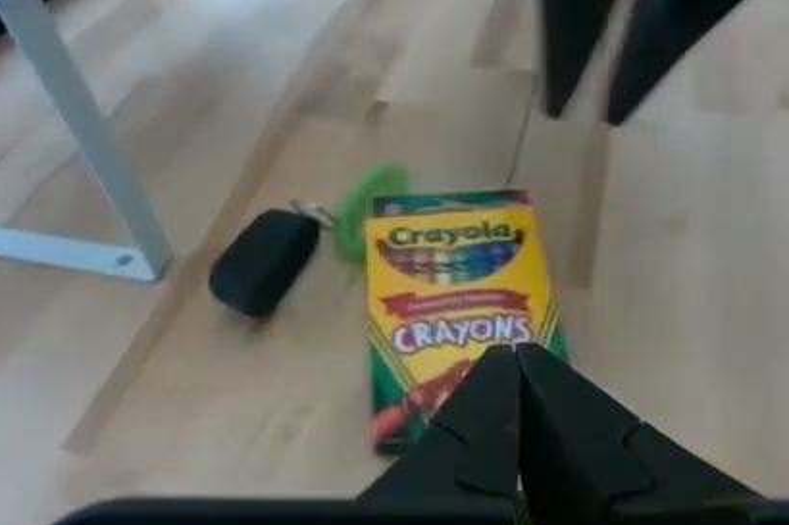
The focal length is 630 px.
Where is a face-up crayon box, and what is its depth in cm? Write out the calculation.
Position in the image: (460, 289)
Endpoints: (370, 325), (556, 316)
Size in the image = √((556 - 370)² + (325 - 316)²) = 186 px
True size ≈ 7.0 cm
Depth = focal length · true size / size in the image = 630 · 7.0 / 186 = 23.7 cm
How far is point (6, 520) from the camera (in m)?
0.201
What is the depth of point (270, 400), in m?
0.228
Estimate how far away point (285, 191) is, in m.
0.304
